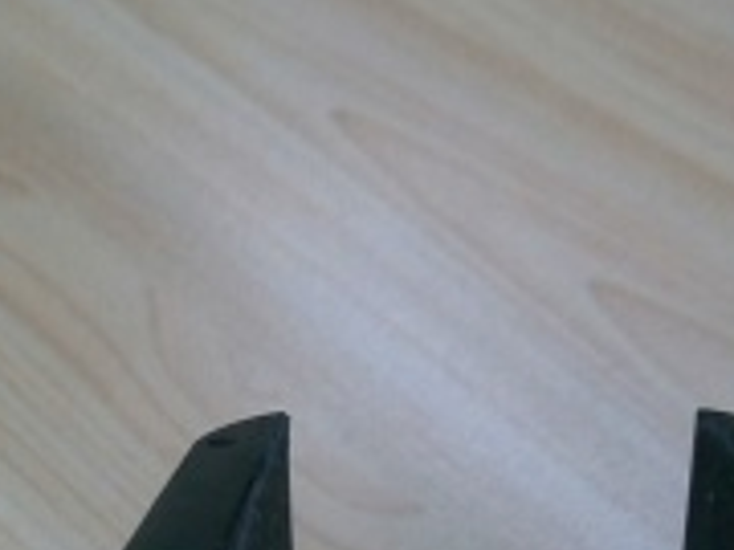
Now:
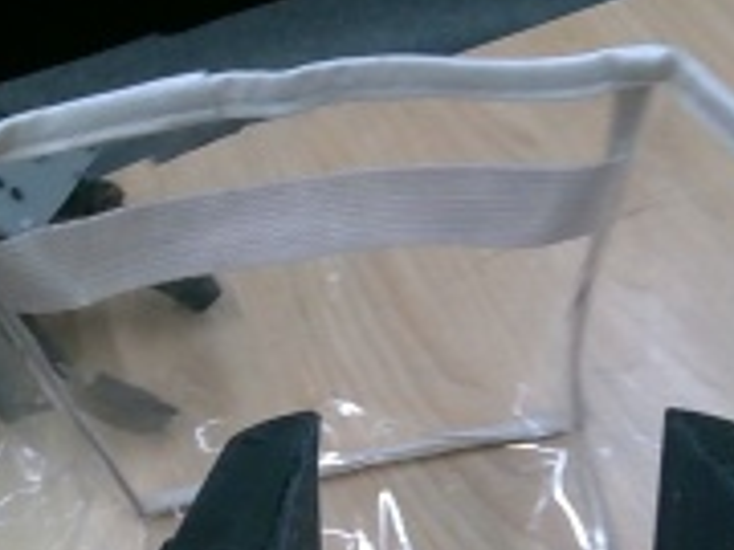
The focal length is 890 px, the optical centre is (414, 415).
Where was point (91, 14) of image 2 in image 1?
out of view
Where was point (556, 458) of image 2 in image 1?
out of view
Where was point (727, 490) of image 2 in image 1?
on the gripper
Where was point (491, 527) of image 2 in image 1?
out of view
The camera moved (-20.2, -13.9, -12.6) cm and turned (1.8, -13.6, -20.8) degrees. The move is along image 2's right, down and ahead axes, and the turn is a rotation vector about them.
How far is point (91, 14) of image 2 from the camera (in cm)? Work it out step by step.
Same point in image 1: out of view, so can't triangulate
Estimated depth ≈ 130.4 cm
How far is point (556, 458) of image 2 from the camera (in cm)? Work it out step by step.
Same point in image 1: out of view, so can't triangulate
Estimated depth ≈ 38.9 cm
